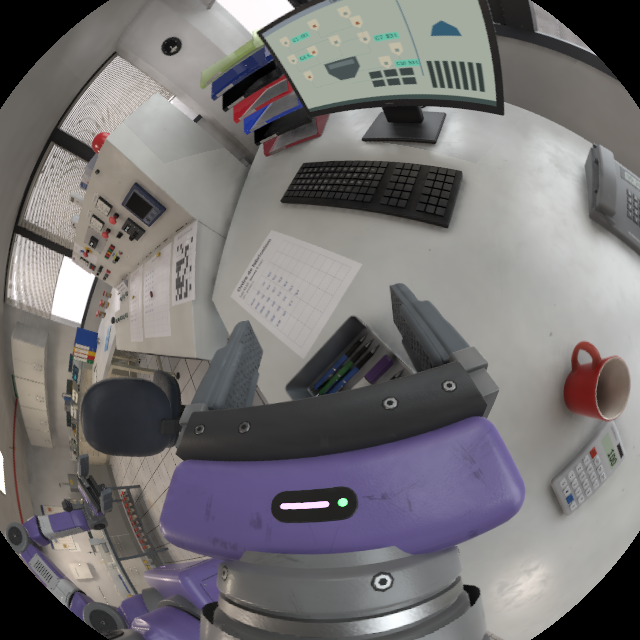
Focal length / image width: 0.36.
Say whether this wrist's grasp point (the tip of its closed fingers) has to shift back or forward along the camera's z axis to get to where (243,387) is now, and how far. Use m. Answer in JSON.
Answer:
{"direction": "back", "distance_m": 0.033}

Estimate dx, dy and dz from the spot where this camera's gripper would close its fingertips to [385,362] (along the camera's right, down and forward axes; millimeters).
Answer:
(97, 63, 180)

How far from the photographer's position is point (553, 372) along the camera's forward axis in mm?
213

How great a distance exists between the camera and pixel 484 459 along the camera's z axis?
0.035 meters

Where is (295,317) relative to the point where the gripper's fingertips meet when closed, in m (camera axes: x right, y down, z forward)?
(-0.051, -0.005, 0.309)

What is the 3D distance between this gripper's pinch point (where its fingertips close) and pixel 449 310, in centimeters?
26.5

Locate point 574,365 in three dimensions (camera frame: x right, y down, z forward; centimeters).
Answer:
(36.6, 6.5, 18.1)

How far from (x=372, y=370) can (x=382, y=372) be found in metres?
0.016

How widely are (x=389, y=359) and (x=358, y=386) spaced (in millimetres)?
64

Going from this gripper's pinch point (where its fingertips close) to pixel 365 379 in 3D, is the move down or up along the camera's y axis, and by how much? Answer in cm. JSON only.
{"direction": "down", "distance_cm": 9.1}

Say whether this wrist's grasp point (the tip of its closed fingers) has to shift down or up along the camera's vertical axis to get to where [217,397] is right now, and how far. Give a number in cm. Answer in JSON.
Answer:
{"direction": "down", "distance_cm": 3.4}

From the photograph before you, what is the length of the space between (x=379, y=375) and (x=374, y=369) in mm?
13

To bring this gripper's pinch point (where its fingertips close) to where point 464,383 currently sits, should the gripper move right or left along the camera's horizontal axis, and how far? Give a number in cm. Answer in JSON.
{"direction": "right", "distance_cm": 3.9}

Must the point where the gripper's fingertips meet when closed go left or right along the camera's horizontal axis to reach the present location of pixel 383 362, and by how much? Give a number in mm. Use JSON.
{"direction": "right", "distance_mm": 94}

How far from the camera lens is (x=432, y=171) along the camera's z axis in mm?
366

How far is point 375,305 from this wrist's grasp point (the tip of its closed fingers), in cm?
25.4

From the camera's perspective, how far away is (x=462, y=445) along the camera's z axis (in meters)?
0.040

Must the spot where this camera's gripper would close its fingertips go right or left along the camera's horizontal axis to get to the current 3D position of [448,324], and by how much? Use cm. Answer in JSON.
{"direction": "right", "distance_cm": 5.6}

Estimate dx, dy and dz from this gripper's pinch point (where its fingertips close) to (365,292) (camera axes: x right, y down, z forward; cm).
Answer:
(7.9, -4.9, 25.0)

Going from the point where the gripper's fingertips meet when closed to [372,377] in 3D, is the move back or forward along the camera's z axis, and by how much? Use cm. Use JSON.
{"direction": "forward", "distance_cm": 18.4}
